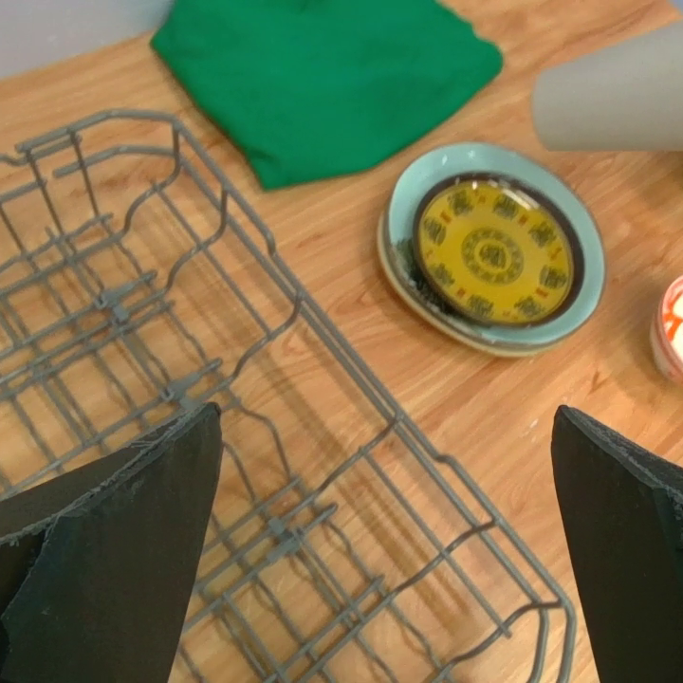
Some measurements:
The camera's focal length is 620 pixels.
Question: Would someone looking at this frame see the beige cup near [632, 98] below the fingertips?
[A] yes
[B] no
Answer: B

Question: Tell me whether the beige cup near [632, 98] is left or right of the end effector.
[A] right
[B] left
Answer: A

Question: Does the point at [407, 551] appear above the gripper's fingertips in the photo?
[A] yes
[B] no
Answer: B

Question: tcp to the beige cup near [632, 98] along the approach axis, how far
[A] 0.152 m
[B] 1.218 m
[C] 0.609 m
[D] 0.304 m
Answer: D

